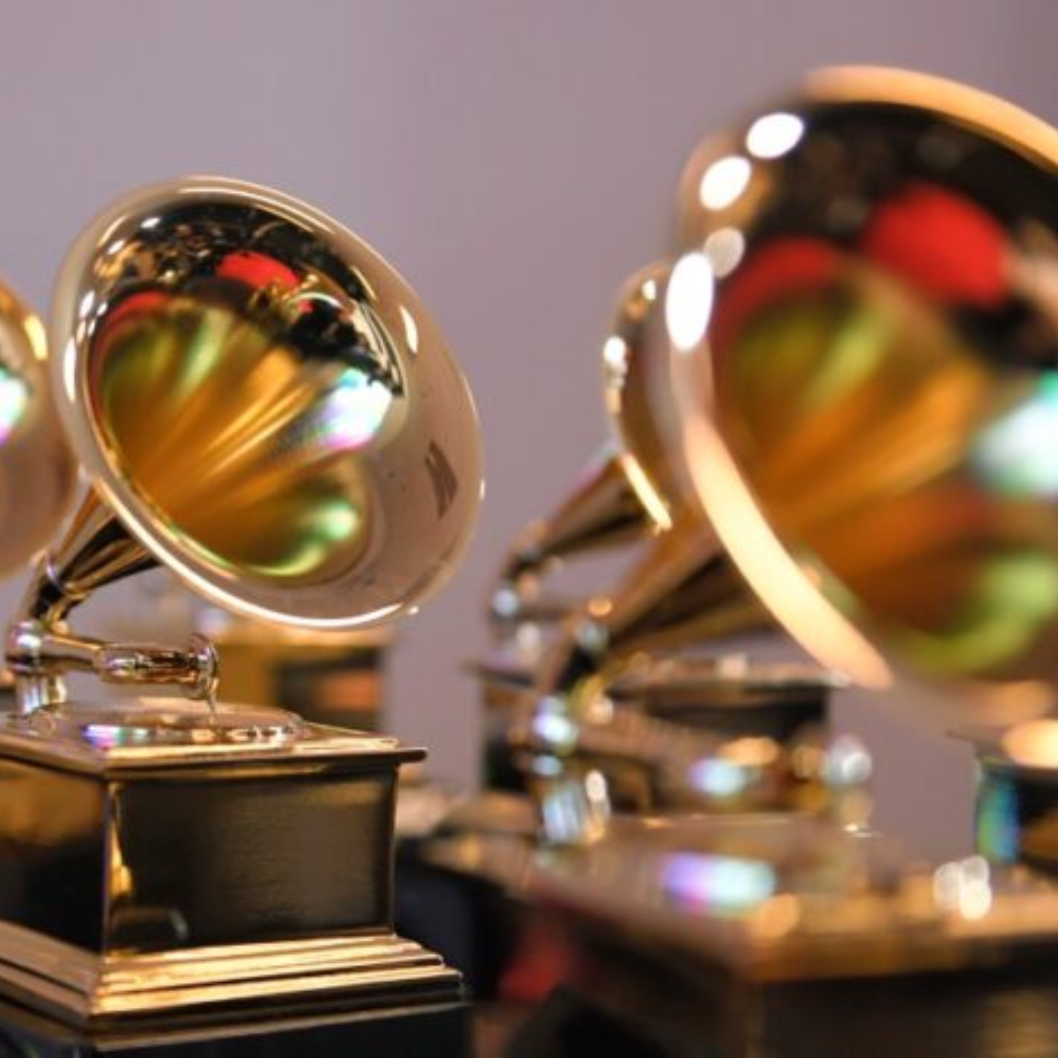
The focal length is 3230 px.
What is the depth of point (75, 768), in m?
0.78
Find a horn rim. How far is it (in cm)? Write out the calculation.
Pixel: (127, 494)
Edges: (100, 214), (410, 611)
Size in the image = sqrt((410 - 100)^2 + (611 - 214)^2) = 504 px
True size: about 12.7 cm
Depth = focal length * true size / size in the image = 3230 * 12.7 / 504 = 81.4 cm
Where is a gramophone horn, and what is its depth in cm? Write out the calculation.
Pixel: (854, 401)
Edges: (590, 834), (928, 84)
Size in the image = sqrt((928 - 590)^2 + (834 - 84)^2) = 823 px
True size: about 20.3 cm
Depth = focal length * true size / size in the image = 3230 * 20.3 / 823 = 79.7 cm
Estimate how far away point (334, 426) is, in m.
0.86
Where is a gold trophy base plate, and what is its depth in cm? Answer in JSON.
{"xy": [176, 971], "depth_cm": 77.5}
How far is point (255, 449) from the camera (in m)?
0.86
